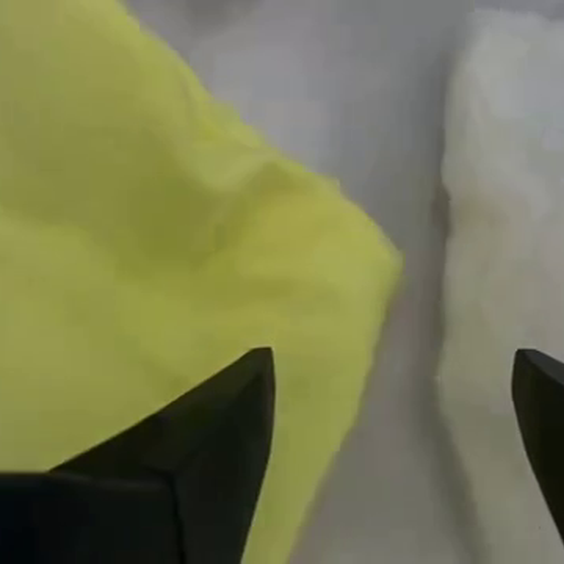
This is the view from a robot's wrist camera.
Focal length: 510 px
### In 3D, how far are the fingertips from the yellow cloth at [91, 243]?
It's 9.1 centimeters.

